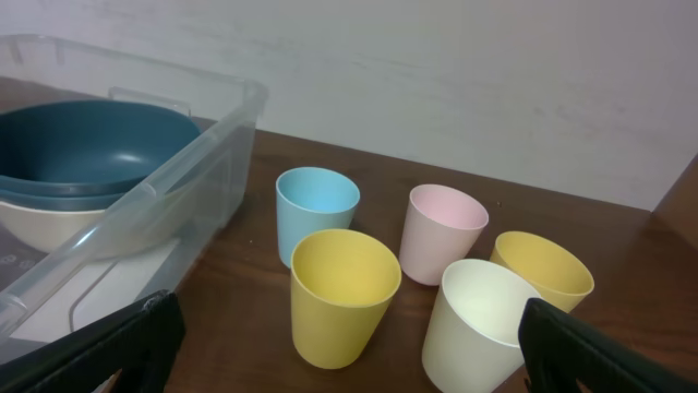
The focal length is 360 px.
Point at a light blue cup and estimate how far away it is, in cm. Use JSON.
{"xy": [319, 197], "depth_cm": 35.5}
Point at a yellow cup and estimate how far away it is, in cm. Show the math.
Pixel: (345, 268)
Endpoints: (346, 229), (346, 365)
Apparent size = 365 - 229 = 136 px
Physical size: about 9.8 cm
Distance from the camera = focal length * physical size / apparent size = 360 * 9.8 / 136 = 25.9 cm
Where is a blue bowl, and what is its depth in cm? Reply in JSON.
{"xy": [83, 147], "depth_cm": 35.0}
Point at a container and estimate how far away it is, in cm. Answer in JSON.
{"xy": [185, 202], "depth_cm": 26.6}
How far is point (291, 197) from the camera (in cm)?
34.2
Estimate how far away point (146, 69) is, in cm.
37.1
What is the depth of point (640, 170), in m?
0.592
